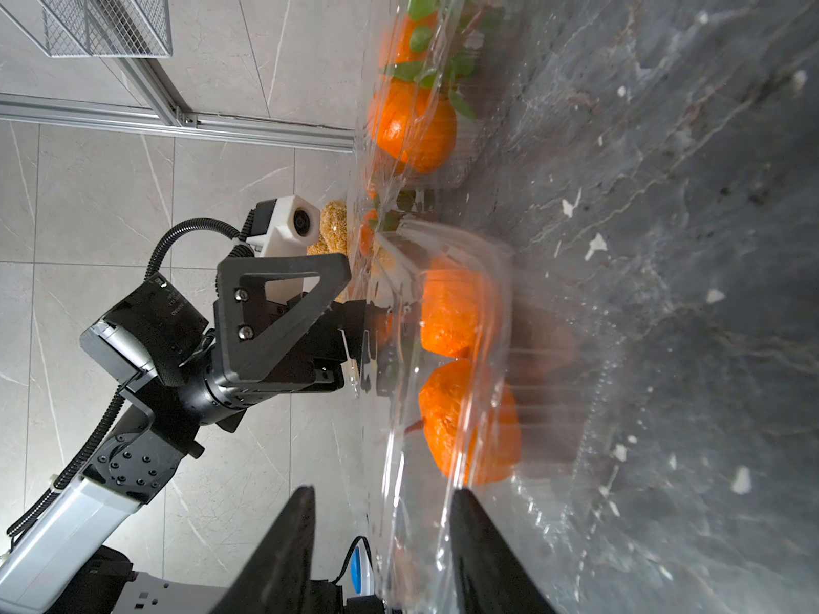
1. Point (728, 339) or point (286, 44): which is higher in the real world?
Point (286, 44)
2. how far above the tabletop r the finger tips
Around 8.8 centimetres
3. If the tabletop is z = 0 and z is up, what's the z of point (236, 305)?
Around 15.1 centimetres
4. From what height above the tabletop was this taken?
Around 10.6 centimetres
